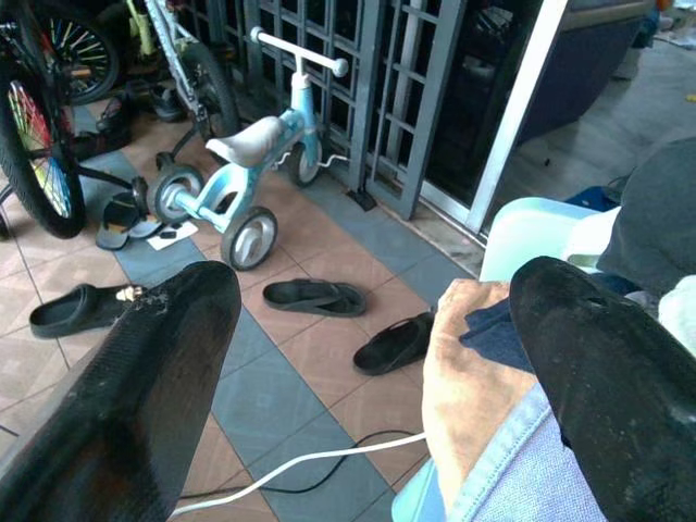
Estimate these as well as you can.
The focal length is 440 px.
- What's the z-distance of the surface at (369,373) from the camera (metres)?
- 0.976 metres
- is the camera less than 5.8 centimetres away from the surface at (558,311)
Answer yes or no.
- no
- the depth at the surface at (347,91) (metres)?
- 1.243 metres
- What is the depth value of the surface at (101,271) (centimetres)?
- 111.9 centimetres
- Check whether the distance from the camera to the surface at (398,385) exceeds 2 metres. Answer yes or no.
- no
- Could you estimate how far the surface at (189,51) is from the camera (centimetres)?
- 126.2 centimetres
